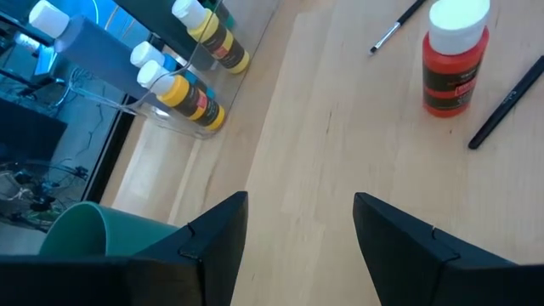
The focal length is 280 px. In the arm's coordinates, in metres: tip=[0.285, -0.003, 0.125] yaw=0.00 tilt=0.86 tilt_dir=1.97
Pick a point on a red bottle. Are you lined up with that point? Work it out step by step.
Red bottle: pixel (456, 59)
Where the gripper would land if lowered straight down: (358, 242)
Gap right in the image ≈ 0.081 m
Gap up in the image ≈ 0.090 m
Image right, in the arm's axes = (cos(yaw), sin(yaw)) = (cos(0.00), sin(0.00)) = (1.000, 0.000)
Image up, in the arm's axes = (-sin(yaw), cos(yaw)) = (0.000, 1.000)
Move = gap right × image right + gap up × image up = 0.081 × (1.000, 0.000) + 0.090 × (0.000, 1.000) = (0.081, 0.090) m
New position = tip + move = (0.285, -0.003) + (0.081, 0.090) = (0.366, 0.087) m
Length of the move = √(0.081² + 0.090²) = 0.121 m
Lined up (within 0.02 m)? 0.121 ≥ 0.02, so no
